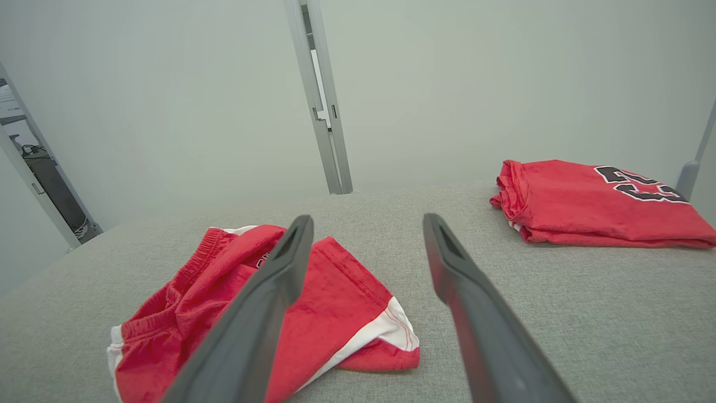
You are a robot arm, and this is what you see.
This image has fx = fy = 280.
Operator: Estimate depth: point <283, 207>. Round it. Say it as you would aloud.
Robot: fifty-one centimetres
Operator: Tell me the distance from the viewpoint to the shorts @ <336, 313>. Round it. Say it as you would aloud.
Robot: twenty-four centimetres
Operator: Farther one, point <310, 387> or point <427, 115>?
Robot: point <427, 115>
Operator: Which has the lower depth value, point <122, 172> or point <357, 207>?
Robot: point <357, 207>
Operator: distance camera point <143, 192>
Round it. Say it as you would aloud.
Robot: ninety-six centimetres
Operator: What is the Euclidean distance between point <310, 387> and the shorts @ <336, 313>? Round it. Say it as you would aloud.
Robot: six centimetres
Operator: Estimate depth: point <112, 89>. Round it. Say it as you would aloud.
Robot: eighty centimetres
